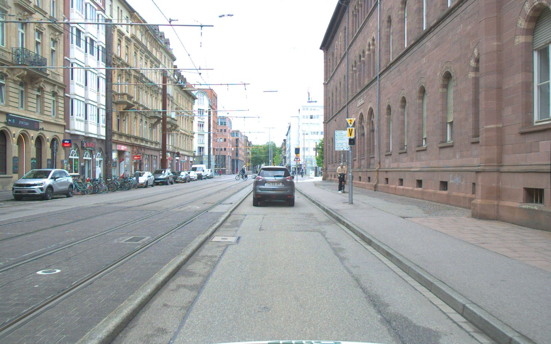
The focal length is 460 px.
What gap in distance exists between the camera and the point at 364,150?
37872 millimetres

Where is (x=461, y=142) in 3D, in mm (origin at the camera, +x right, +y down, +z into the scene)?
(6774, -956, 17337)

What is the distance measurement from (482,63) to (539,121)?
2.48m

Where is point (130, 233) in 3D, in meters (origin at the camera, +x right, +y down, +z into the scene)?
(-3.43, 1.40, 10.63)

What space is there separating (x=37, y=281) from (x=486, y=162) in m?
11.6

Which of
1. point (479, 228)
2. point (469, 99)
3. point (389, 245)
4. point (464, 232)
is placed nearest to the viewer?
point (389, 245)

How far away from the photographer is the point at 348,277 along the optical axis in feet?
21.8

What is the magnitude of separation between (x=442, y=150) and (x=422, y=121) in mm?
3593

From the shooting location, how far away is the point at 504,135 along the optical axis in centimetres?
1285

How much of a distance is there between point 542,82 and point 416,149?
425 inches

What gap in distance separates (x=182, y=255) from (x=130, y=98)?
149 ft

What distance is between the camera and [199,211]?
16360 mm

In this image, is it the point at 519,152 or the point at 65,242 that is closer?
the point at 65,242

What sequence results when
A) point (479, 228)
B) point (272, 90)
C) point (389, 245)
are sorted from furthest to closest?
point (272, 90) > point (479, 228) > point (389, 245)

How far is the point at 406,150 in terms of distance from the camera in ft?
79.5

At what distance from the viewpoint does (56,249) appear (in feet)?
27.3

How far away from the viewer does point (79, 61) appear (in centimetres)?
3800

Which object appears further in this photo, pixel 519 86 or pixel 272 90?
pixel 272 90

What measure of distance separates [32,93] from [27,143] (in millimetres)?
3296

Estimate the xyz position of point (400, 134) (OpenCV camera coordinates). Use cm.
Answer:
(668, -184, 2562)

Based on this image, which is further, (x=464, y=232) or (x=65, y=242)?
(x=464, y=232)

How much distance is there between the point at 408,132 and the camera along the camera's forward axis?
24045mm

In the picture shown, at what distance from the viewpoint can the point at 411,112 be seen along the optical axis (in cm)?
2336
